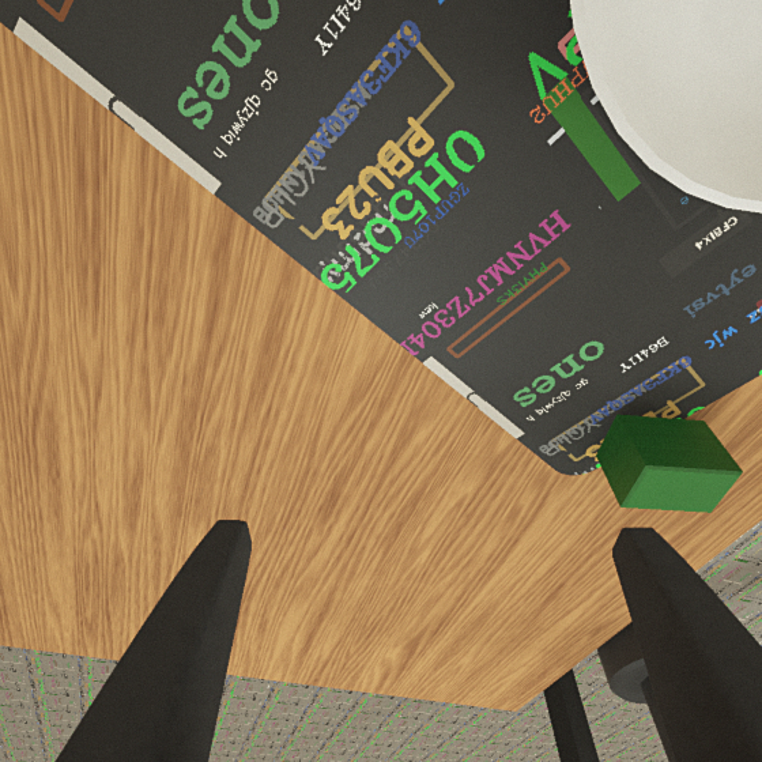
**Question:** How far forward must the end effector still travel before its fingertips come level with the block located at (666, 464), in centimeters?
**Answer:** 8.3 centimeters

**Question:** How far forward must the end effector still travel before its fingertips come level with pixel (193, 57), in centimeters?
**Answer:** 10.7 centimeters

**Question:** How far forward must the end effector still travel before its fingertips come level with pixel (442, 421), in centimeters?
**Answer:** 11.2 centimeters

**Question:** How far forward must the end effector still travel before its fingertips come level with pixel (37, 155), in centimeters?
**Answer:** 10.6 centimeters

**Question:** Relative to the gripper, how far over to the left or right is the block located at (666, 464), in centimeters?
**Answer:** 10.6 centimeters to the right

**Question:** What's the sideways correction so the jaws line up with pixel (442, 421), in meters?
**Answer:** 0.016 meters to the right

